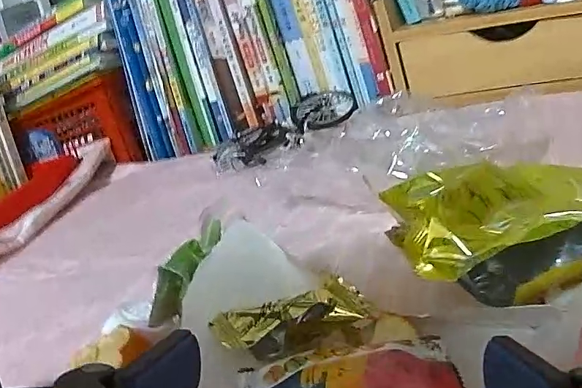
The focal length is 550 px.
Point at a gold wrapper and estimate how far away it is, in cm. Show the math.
Pixel: (333, 315)
Edge pixels: (213, 332), (373, 306)
Span in the image = sqrt((373 - 213)^2 + (332 - 306)^2) = 162 px
Physical span: about 7.1 cm
Distance from the camera = focal length * physical span / span in the image = 550 * 7.1 / 162 = 24.1 cm
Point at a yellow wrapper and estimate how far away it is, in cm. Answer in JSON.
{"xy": [462, 215], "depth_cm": 22.7}
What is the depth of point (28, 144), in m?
0.75
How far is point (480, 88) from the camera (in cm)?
56.2
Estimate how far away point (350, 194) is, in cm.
41.8
